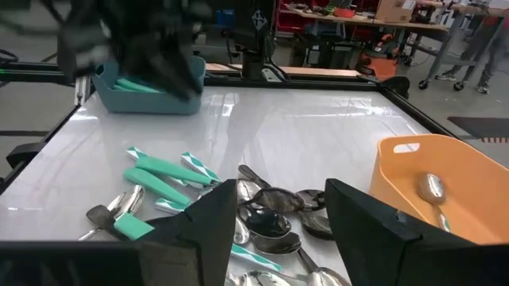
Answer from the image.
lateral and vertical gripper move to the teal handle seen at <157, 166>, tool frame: Left by 14.5 cm and down by 9.6 cm.
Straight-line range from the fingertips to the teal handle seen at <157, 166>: 28.1 cm.
